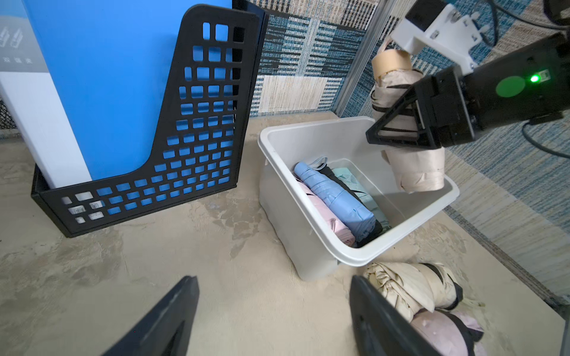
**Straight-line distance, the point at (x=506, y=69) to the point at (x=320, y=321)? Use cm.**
Somewhere around 32.7 cm.

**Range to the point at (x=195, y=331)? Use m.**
It's roughly 0.242 m from the lens.

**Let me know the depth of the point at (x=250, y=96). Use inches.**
About 11.0 in from the camera.

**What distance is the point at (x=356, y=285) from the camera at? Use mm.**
Approximately 92 mm.

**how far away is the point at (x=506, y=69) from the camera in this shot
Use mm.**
164 mm.

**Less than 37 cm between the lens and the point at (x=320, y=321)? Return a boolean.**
True

